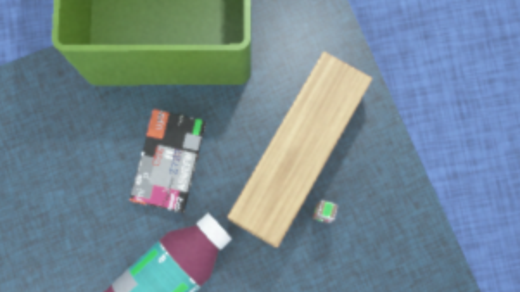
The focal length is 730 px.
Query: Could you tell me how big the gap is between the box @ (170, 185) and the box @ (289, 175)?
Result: 4.1 cm
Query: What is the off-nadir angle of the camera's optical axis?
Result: 9°
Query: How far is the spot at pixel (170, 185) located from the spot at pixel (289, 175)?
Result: 11.3 cm
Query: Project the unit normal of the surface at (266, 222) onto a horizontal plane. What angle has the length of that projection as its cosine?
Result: 90°
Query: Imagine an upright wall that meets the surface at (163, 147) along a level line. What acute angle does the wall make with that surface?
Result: 90°
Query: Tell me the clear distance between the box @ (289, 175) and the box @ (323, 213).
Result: 1.3 cm
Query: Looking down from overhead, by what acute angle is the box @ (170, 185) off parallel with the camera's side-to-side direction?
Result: 77°
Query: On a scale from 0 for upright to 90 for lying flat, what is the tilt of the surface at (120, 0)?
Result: 90°
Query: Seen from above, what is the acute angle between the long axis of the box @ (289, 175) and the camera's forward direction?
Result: 27°
